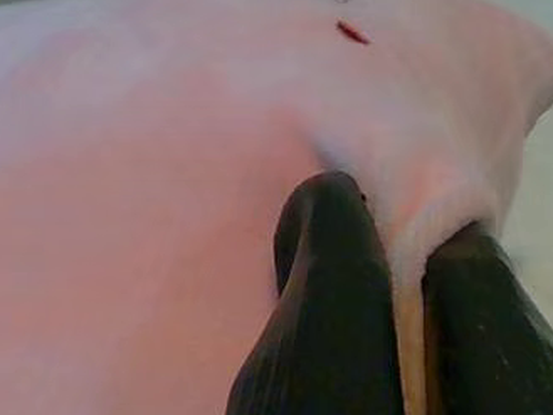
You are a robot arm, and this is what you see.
> how far away is pixel x=377, y=78 from the camera in this shot
(Unit: centimeters)
13.1 cm
> Now determine: pixel x=37, y=51 or pixel x=294, y=125, which is farther from the camera?
pixel x=37, y=51
> Does pixel x=61, y=175 or pixel x=96, y=390 sit farther from the camera?
pixel x=61, y=175
> Let me know how far beyond pixel x=379, y=115 pixel x=516, y=99 sits along the viewing direction. (Unit: centimeters)
7.3 cm
> distance from pixel x=379, y=115 to pixel x=37, y=51? (Unit: centimeters)
10.9 cm
> Between pixel x=377, y=78 and pixel x=294, y=125, how far is it? (Unit: centimeters)
2.1 cm
